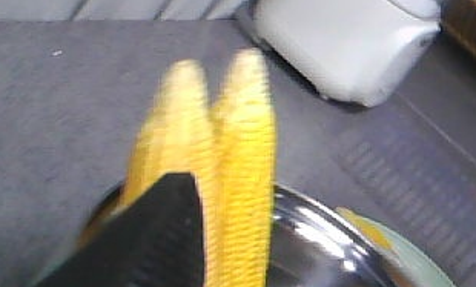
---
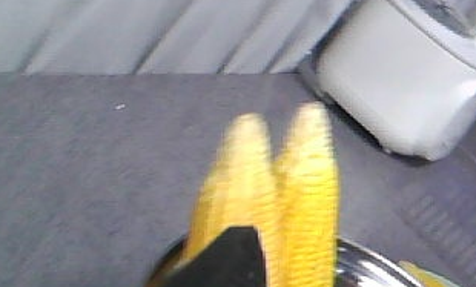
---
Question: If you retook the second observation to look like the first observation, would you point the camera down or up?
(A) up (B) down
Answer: (B)

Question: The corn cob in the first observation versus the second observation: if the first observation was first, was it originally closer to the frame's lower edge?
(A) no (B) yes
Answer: (A)

